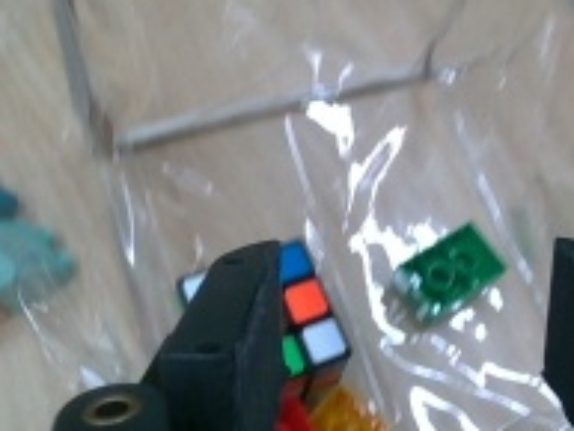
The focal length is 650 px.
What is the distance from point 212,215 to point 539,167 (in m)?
0.191

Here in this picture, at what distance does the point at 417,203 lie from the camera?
354 millimetres

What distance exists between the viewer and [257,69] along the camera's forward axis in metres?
0.390

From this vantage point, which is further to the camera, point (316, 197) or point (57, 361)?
point (316, 197)

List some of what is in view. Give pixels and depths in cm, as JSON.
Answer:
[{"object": "green brick", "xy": [450, 274], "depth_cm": 31.0}, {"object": "colour cube", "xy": [298, 319], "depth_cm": 26.1}]

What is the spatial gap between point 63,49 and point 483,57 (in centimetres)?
25.4

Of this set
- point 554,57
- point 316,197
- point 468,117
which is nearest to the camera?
point 316,197

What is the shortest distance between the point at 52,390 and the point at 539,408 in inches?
9.05

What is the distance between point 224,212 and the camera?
345 mm

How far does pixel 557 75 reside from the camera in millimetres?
403

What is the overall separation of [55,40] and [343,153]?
17.8 centimetres

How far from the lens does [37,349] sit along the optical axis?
30.9 centimetres

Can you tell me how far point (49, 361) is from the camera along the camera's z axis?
1.007 feet

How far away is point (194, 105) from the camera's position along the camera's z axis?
0.375m

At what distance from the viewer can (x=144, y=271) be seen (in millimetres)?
329

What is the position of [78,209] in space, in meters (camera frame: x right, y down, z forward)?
(-0.104, -0.003, 0.343)

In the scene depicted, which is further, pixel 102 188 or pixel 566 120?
pixel 566 120

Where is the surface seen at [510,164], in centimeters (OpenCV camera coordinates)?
(13.1, -3.0, 36.9)
